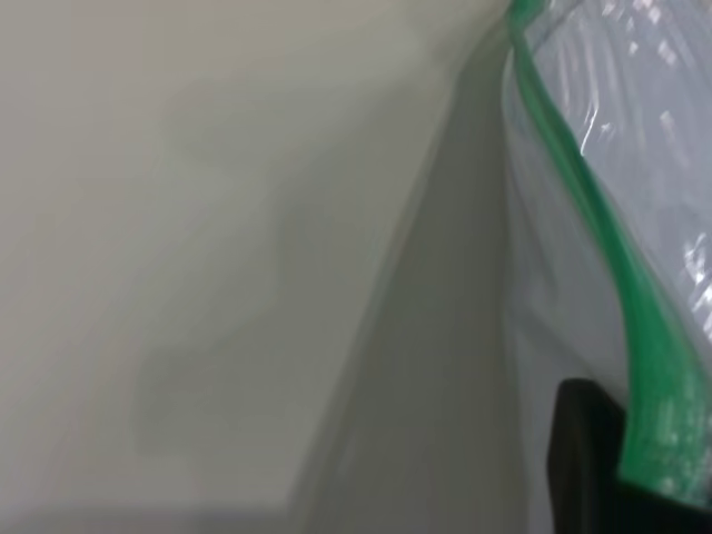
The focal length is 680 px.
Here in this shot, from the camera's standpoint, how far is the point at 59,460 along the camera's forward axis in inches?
7.36

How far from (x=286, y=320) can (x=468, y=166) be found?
3.80 inches

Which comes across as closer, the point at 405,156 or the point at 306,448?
the point at 306,448

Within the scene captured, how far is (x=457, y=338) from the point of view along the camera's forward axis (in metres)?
0.233

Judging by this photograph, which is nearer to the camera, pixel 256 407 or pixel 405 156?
pixel 256 407

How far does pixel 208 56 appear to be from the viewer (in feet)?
0.830

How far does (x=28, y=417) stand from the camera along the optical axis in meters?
0.189

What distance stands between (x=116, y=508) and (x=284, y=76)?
0.527ft

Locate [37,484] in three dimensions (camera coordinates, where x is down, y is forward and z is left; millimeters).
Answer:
(56, 183, 87)

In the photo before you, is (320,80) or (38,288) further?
(320,80)

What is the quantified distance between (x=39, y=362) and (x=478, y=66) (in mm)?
199

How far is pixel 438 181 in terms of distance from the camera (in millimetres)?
257

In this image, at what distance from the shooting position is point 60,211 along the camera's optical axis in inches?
8.45

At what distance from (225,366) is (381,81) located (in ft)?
0.426

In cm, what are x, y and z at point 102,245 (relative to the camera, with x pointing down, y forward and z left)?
(-0.9, 21.4, 8.1)

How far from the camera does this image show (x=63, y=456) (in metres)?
0.188

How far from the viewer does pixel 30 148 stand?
22.0 cm

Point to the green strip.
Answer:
[606, 245]
